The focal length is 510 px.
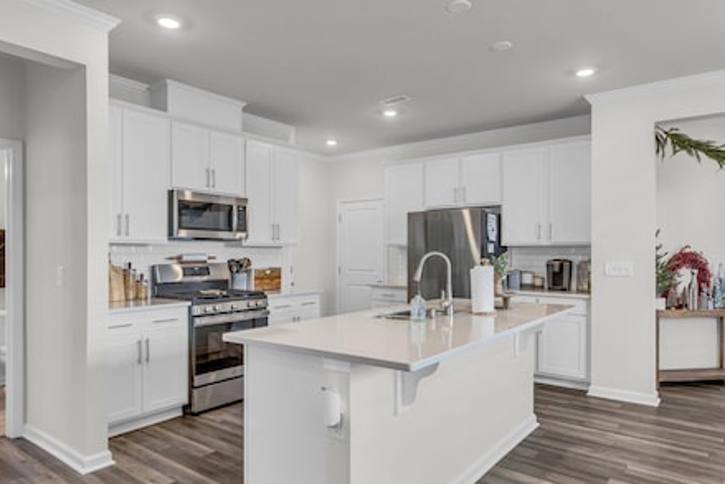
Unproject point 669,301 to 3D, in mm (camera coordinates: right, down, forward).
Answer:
(2955, 572, 4787)

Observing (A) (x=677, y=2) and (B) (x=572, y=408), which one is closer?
(A) (x=677, y=2)

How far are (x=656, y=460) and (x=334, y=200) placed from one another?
517cm

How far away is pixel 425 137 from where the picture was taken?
20.5 feet

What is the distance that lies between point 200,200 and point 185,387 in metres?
1.54

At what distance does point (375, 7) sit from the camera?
2.91 metres

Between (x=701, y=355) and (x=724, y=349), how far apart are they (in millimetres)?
244

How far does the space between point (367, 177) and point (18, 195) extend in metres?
4.22

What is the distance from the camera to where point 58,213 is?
3255 millimetres

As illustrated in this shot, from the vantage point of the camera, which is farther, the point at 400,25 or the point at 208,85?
the point at 208,85

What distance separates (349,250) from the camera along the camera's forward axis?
703 cm

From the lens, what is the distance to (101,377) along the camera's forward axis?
122 inches

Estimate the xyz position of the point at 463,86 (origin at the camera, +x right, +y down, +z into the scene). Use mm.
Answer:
(859, -1316, 4295)

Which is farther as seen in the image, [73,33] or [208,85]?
[208,85]

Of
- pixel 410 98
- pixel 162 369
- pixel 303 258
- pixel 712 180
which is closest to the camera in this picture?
pixel 162 369

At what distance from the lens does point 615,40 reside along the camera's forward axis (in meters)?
3.31

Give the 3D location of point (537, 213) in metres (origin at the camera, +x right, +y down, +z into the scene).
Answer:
(1.80, -0.29, 5.15)

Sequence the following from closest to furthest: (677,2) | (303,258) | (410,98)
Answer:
1. (677,2)
2. (410,98)
3. (303,258)

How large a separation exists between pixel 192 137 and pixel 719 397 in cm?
509

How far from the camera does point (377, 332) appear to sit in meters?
2.38

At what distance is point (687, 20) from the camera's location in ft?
9.89

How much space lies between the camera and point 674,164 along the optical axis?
558cm

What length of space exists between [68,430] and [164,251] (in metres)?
1.72
